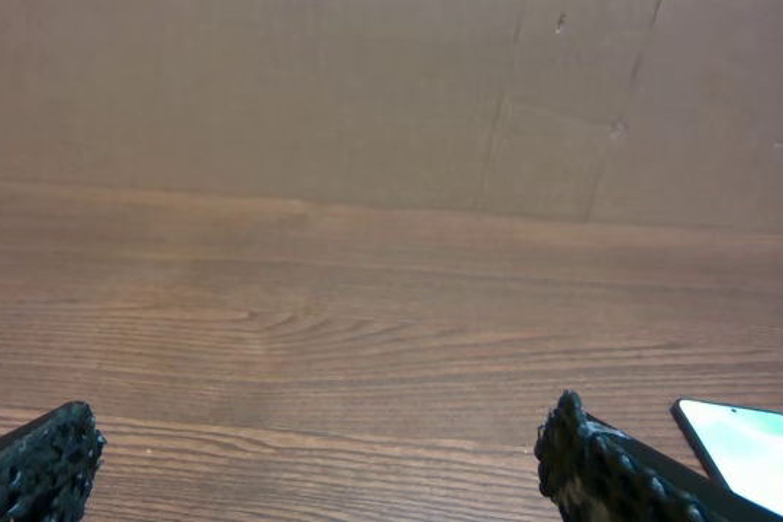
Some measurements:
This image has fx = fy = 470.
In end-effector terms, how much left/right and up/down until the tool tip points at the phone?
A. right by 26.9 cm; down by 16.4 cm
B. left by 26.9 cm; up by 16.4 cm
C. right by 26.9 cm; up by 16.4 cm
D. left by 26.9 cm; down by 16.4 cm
A

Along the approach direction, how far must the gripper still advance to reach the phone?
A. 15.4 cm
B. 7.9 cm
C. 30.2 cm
A

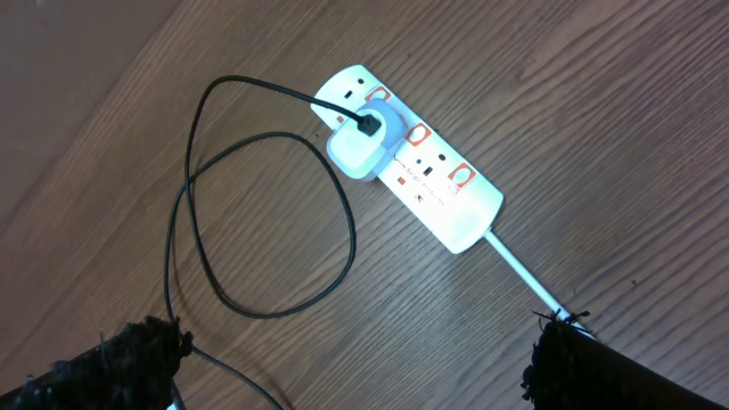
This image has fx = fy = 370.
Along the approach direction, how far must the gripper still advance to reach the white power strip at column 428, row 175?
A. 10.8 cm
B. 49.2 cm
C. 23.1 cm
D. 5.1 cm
C

